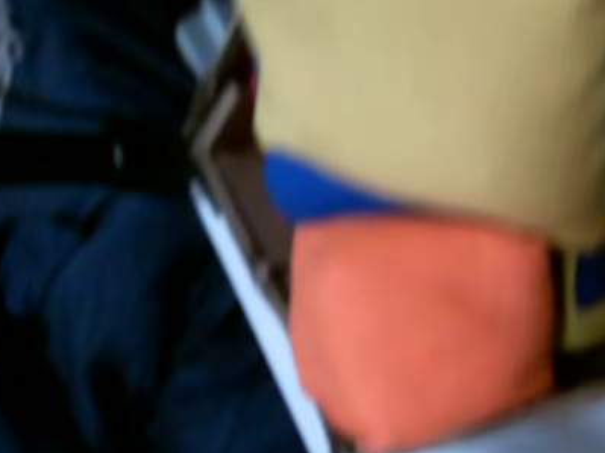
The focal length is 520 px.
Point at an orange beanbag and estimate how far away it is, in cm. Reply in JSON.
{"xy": [425, 328], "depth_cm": 11.9}
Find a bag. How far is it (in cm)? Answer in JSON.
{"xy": [440, 38], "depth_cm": 8.5}
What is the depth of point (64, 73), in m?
0.503
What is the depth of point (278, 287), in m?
0.182
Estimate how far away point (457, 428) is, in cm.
12.3
